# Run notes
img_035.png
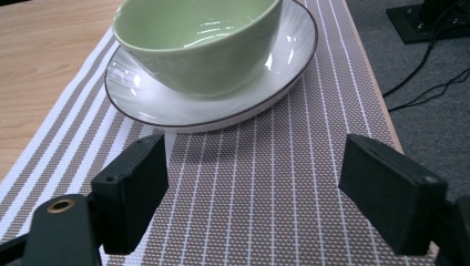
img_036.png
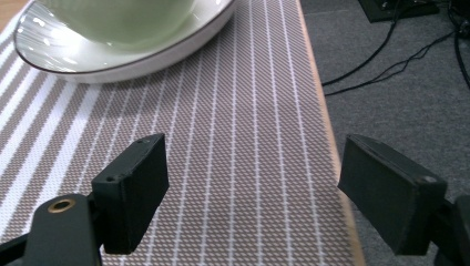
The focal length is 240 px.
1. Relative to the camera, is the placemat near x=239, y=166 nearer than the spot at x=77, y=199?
no
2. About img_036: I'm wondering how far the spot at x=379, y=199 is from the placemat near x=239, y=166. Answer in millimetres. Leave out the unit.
69
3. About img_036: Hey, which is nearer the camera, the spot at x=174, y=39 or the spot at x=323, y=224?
spot at x=323, y=224
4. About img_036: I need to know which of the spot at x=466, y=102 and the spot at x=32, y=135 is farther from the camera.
spot at x=466, y=102
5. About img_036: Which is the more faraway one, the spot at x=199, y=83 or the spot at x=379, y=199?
spot at x=199, y=83
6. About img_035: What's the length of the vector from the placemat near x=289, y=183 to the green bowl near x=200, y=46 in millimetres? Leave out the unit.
96
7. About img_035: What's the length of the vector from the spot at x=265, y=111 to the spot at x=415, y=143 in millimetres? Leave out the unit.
888
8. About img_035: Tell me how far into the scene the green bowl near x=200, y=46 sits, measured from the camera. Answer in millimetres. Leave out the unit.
128
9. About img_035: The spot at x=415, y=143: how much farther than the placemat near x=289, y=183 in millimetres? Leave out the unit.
685
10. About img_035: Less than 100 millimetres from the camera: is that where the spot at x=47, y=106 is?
no
